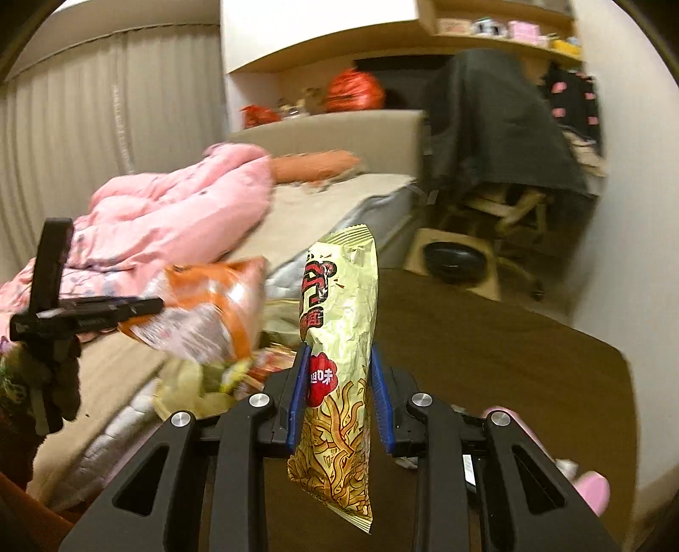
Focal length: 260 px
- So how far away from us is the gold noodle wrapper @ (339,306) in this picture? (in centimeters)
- Around 12.2 cm.
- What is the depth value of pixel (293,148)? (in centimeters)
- Around 145.8 cm.
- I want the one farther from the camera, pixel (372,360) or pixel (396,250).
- Pixel (396,250).
